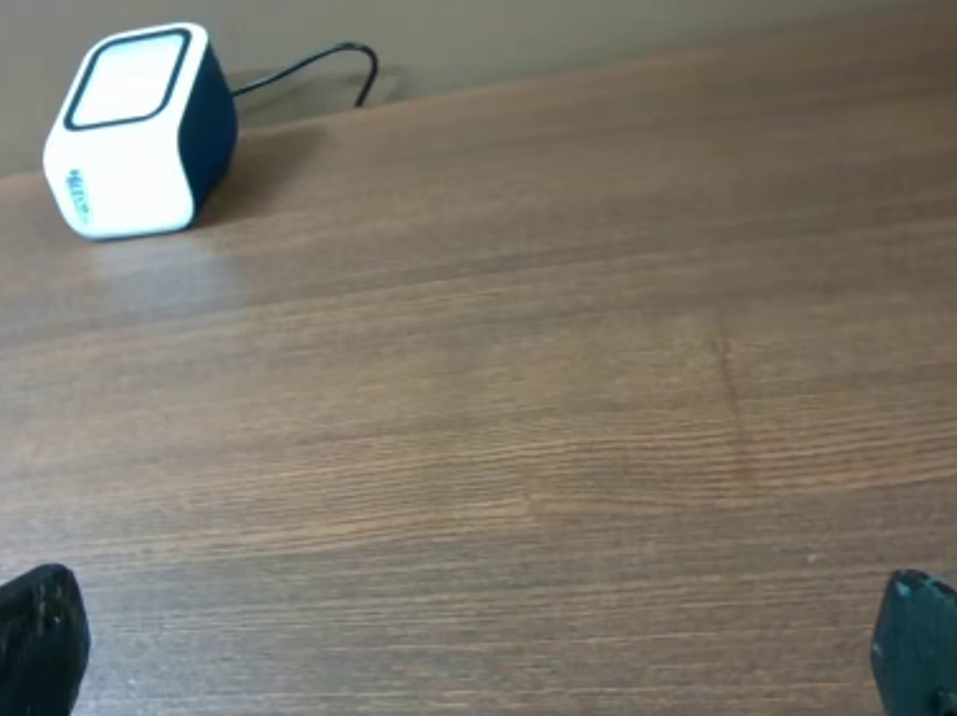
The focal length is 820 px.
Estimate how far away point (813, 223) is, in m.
0.375
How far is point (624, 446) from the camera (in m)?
0.293
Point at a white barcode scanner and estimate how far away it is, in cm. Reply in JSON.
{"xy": [143, 132], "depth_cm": 46.8}
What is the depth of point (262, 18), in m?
0.570
